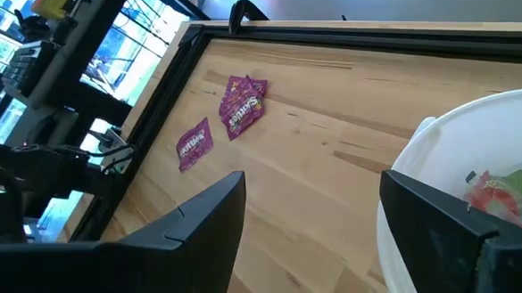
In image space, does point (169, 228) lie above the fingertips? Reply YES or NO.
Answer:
NO.
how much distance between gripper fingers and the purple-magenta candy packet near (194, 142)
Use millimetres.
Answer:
Looks like 429 mm.
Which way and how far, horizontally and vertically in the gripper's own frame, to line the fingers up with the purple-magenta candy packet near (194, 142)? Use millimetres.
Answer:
Go 178 mm to the left and 136 mm down.
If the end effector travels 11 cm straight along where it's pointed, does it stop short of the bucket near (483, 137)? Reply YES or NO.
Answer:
NO
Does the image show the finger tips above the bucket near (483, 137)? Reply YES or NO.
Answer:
NO.
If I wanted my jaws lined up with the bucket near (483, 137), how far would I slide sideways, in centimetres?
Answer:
Something like 10.4 cm to the right.
